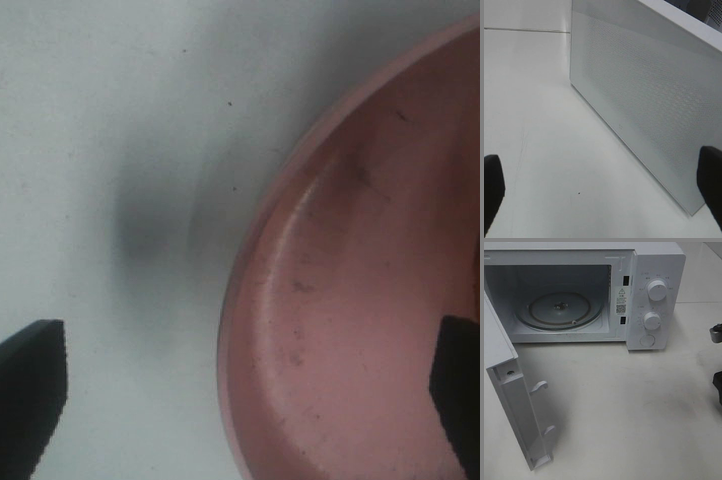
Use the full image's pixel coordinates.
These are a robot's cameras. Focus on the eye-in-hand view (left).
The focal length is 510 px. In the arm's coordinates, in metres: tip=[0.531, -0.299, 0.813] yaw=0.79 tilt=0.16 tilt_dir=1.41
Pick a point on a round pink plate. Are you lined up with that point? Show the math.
Round pink plate: at (353, 305)
Where the gripper would land: (236, 306)
Error right in the image ≈ 0.035 m
Error up in the image ≈ -0.002 m
Image right, in the arm's axes = (cos(yaw), sin(yaw)) = (cos(0.79), sin(0.79)) = (0.704, 0.710)
Image up, in the arm's axes = (-sin(yaw), cos(yaw)) = (-0.710, 0.704)
Move = error right × image right + error up × image up = 0.035 × (0.704, 0.710) + (-0.002) × (-0.710, 0.704) = (0.026, 0.023) m
Goal = tip + move = (0.531, -0.299) + (0.026, 0.023) = (0.557, -0.276) m
Distance to move = √(0.026² + 0.023²) = 0.035 m
Lined up (within 0.02 m)? 0.035 ≥ 0.02, so no
